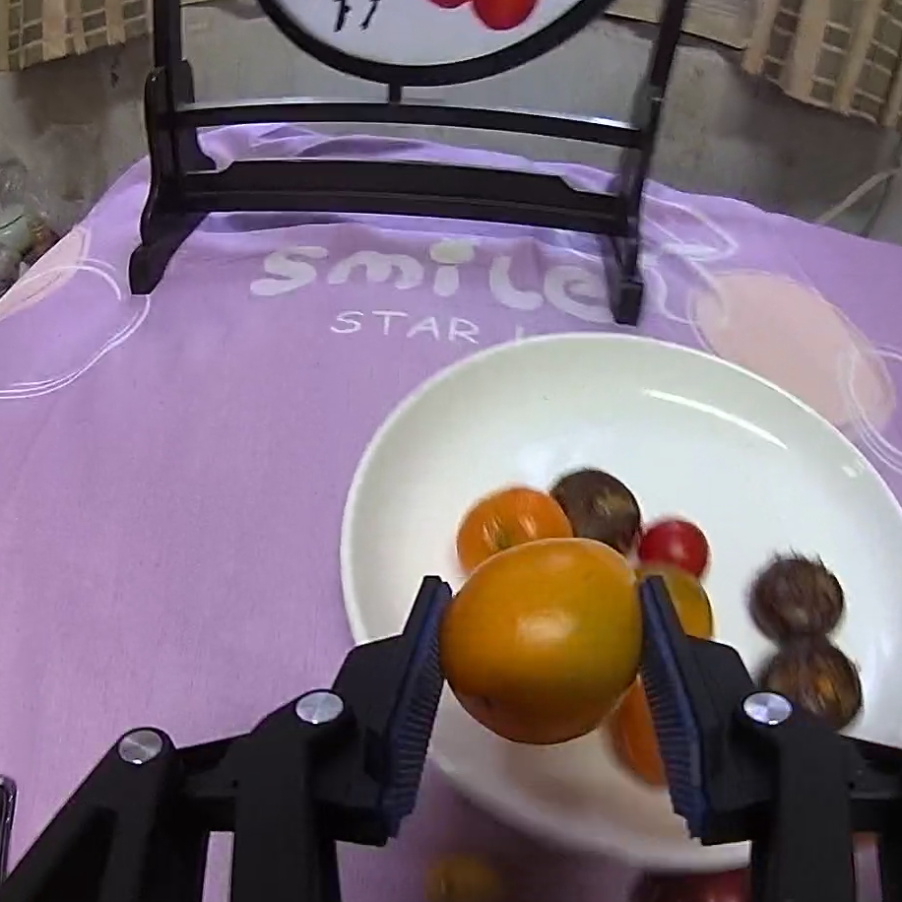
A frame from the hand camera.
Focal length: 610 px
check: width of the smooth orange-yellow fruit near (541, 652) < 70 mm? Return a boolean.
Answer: true
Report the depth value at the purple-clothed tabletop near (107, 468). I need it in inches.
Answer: 9.4 in
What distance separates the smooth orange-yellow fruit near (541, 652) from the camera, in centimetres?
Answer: 9.6 cm
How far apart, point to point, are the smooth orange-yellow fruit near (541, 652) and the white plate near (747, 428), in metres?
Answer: 0.250 m
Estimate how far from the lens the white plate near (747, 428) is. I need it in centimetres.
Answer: 31.5 cm
